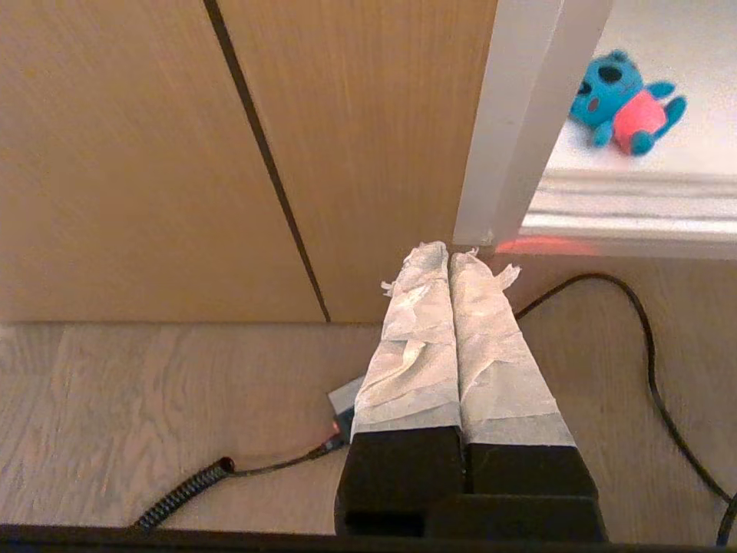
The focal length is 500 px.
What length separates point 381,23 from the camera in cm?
28.6

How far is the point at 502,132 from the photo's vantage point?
528 millimetres

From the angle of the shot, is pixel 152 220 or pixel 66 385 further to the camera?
pixel 66 385

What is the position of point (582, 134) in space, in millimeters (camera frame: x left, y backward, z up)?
(-342, -782, 228)

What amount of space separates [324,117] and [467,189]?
29.8 cm

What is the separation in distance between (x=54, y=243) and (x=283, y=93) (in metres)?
0.349

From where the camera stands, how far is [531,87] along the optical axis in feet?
1.559

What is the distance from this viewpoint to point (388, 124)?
1.181ft

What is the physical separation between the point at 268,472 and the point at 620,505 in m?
0.467

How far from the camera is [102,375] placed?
744 millimetres

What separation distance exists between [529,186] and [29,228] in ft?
1.828

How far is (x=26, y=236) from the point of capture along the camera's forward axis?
526 millimetres

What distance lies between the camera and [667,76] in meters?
0.825

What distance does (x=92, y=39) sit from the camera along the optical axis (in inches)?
11.95

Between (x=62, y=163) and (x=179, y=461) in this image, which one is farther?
(x=179, y=461)

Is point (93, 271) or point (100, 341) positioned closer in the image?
point (93, 271)

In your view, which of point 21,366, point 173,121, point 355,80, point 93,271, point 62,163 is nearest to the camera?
point 355,80

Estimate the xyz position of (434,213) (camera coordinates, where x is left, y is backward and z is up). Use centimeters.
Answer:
(-6.1, -46.4, 5.9)

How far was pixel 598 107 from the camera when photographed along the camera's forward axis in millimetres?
738

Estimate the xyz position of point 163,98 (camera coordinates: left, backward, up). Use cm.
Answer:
(13.8, -34.5, 12.0)

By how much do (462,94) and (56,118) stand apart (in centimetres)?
28.6

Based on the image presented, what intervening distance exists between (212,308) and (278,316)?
0.090 m

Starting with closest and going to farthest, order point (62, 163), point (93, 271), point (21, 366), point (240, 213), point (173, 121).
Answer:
point (173, 121)
point (62, 163)
point (240, 213)
point (93, 271)
point (21, 366)
